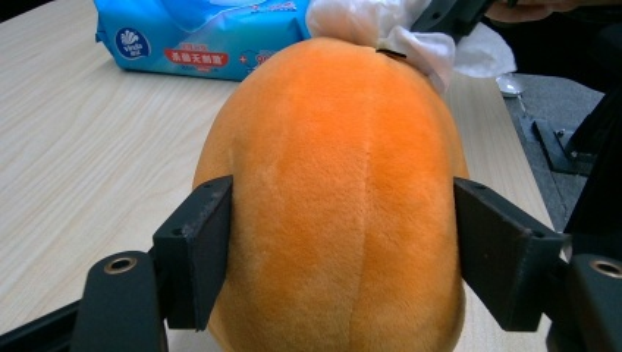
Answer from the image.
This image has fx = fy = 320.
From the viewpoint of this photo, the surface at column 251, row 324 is 2.9 in away.
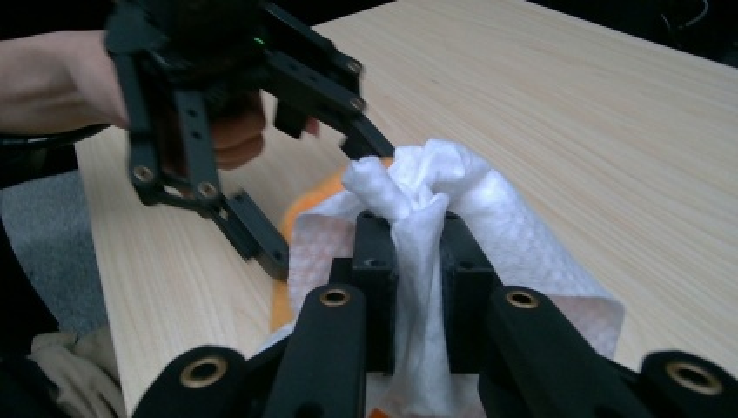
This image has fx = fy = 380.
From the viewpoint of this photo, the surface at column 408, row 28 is 19.9 in away.
